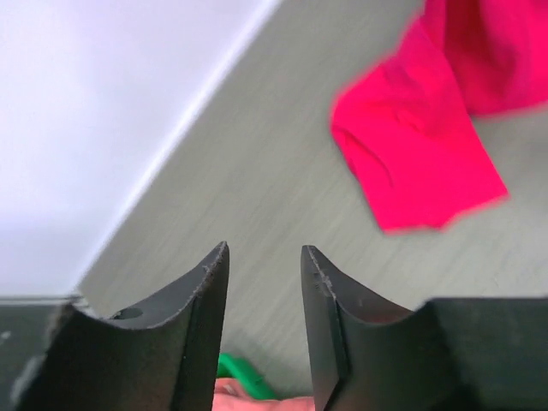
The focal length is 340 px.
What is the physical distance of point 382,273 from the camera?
47.1 cm

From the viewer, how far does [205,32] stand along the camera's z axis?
605 mm

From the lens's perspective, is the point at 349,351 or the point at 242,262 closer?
the point at 349,351

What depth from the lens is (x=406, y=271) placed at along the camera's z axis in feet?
1.504

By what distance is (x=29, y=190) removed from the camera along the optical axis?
54.7 centimetres

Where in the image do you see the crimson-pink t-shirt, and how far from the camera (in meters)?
(419, 145), 0.463 meters

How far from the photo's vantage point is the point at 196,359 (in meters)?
0.078

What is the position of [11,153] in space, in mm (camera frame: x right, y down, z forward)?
(-395, -81, 498)

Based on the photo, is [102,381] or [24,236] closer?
[102,381]

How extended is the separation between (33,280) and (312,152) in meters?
0.594

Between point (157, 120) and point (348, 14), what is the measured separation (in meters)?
0.397

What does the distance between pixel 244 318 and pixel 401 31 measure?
0.529m

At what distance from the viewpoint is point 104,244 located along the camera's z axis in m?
0.718

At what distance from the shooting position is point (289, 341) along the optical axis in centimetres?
50.4

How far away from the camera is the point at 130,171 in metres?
0.666

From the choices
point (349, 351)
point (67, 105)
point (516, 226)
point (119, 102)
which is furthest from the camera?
point (119, 102)

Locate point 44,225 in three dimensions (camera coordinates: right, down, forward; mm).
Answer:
(-417, 33, 602)

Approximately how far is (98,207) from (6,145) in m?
0.202
